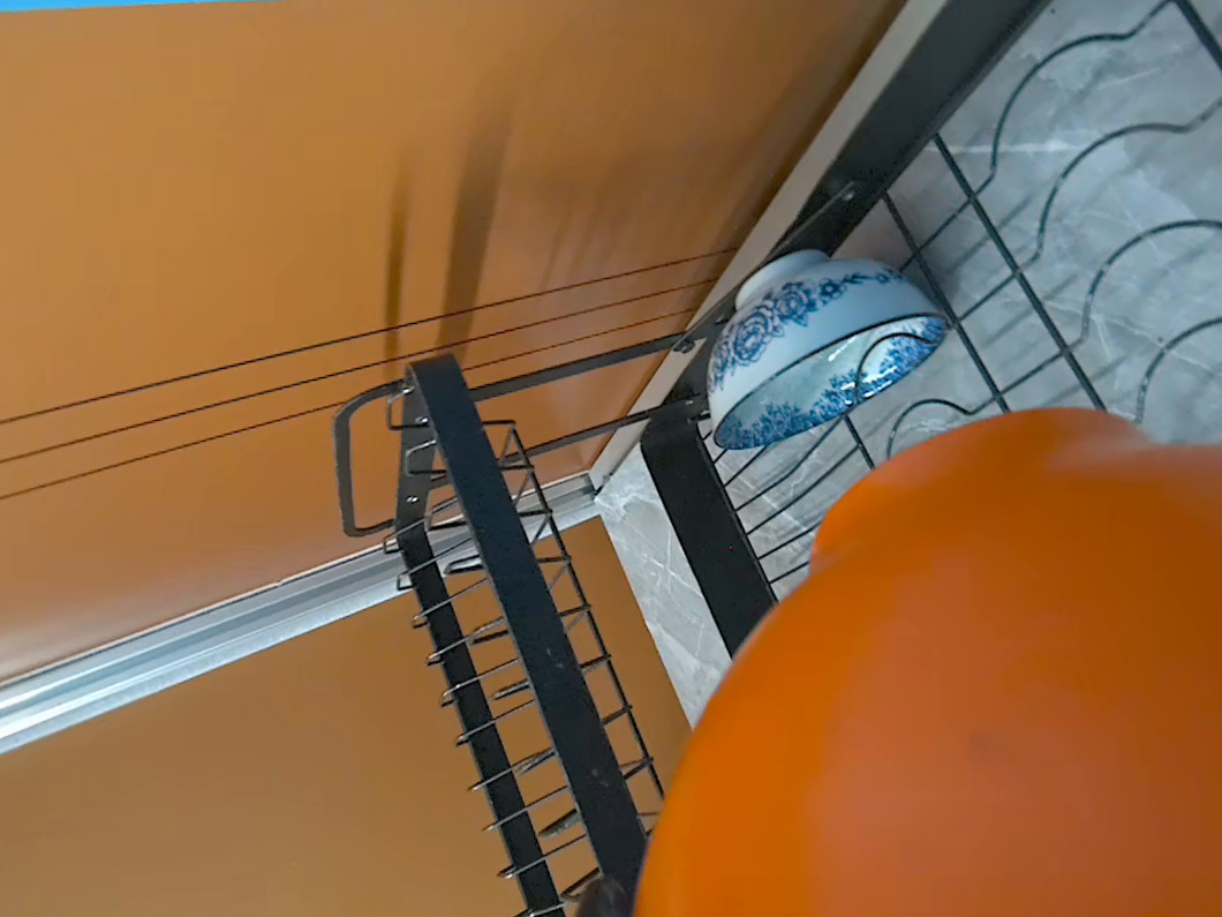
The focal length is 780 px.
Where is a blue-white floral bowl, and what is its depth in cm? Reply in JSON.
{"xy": [838, 327], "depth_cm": 31.1}
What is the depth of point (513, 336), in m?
0.508
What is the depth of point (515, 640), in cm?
26.2
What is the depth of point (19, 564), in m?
0.480
